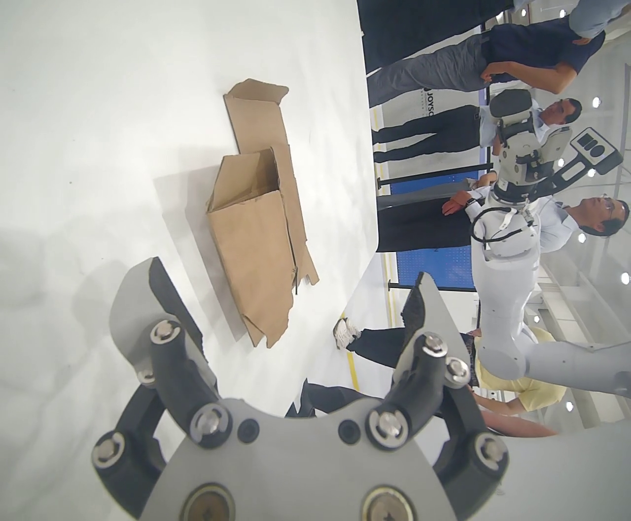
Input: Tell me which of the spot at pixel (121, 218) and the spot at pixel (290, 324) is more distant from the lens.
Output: The spot at pixel (290, 324)
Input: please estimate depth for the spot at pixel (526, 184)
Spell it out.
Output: Three hundred thirty-one millimetres
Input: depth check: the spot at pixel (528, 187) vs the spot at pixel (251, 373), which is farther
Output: The spot at pixel (528, 187)
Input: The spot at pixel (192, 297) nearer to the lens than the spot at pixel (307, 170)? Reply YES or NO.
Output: YES
